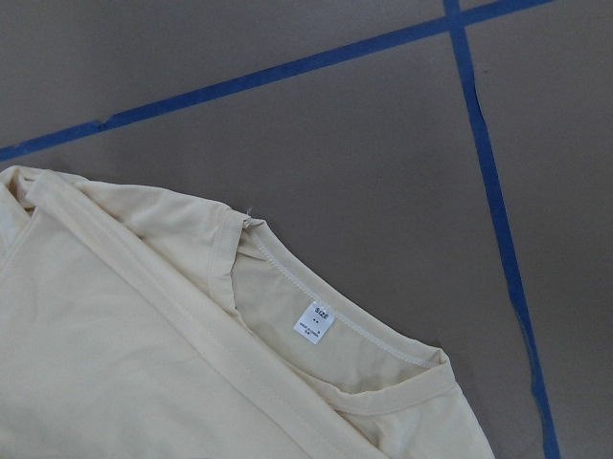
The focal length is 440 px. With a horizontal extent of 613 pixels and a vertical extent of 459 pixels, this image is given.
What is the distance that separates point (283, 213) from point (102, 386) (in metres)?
0.188

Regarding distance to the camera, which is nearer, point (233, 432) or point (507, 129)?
point (507, 129)

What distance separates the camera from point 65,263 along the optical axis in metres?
0.330

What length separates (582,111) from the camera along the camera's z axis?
0.289 m

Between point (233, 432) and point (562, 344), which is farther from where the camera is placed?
point (233, 432)

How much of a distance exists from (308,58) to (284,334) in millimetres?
195

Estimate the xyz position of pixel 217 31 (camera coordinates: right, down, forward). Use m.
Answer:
(-0.064, -0.141, 0.315)

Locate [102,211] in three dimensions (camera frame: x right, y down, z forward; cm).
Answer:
(-15.1, -1.2, 32.5)

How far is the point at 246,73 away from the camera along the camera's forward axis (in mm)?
314

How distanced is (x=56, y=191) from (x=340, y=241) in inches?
8.36

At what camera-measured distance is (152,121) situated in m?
0.320

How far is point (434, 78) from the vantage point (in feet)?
0.983

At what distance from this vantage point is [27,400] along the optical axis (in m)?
0.337

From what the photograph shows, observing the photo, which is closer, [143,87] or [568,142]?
[568,142]

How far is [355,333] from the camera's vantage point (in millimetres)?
309

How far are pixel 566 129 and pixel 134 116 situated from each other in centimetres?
29.7

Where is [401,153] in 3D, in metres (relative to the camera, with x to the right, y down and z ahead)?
(0.065, -0.051, 0.304)

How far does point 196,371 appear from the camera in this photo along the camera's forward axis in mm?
321

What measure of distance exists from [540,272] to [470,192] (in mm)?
71

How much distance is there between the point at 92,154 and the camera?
32.4 centimetres

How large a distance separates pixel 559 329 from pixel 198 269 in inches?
9.94
